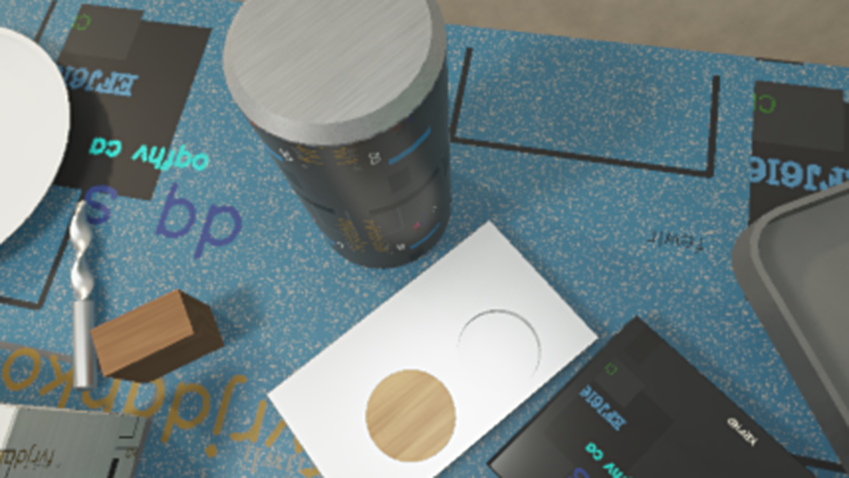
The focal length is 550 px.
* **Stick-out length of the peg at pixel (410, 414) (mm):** 20
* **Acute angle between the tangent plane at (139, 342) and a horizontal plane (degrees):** 0
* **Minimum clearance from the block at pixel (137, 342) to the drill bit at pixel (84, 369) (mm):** 15
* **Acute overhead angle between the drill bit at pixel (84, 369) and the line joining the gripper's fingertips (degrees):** 77
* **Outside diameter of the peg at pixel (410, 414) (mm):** 36
